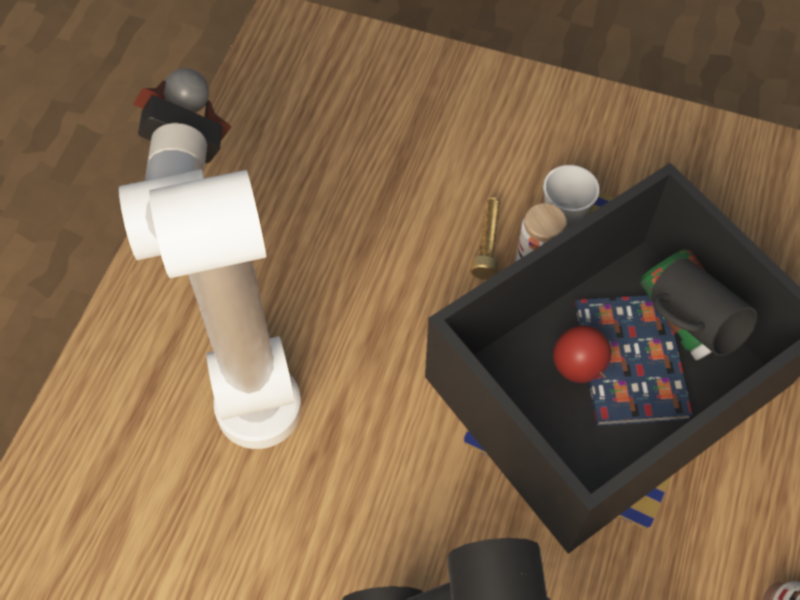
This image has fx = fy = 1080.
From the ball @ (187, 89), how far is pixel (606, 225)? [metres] Around 0.56 meters
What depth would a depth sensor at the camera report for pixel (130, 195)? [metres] Around 1.19 meters
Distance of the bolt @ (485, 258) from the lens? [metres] Around 1.52 meters
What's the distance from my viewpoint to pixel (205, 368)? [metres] Around 1.47 meters
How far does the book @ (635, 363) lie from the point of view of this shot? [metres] Around 1.46 meters
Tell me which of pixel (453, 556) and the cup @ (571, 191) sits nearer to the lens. Pixel (453, 556)
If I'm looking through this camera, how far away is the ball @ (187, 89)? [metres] Around 1.32 meters
